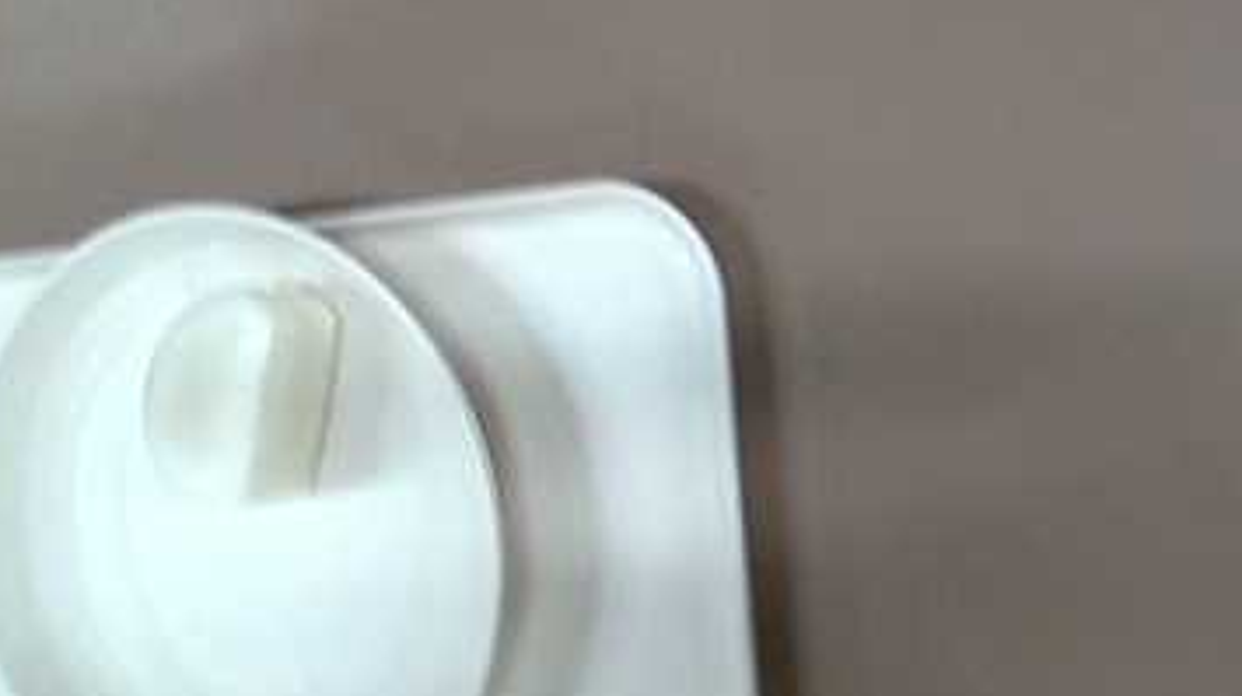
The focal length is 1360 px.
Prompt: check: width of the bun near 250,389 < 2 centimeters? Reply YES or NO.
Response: NO.

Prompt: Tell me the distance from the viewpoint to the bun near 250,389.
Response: Roughly 37.4 centimeters.

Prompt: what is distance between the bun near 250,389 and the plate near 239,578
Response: Roughly 8.5 centimeters.

